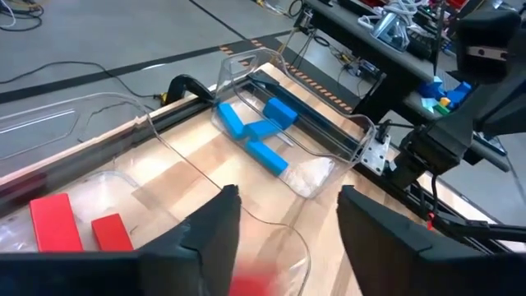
Getting the TCP in line with the red block at pixel <112, 238> takes 158 millimetres left and 110 millimetres down.
Distance from the fingertips to the blue block at pixel <267, 157>: 318 millimetres.
Measured along the approach axis, the fingertips are short of the red block at pixel <112, 238> by 113 millimetres.
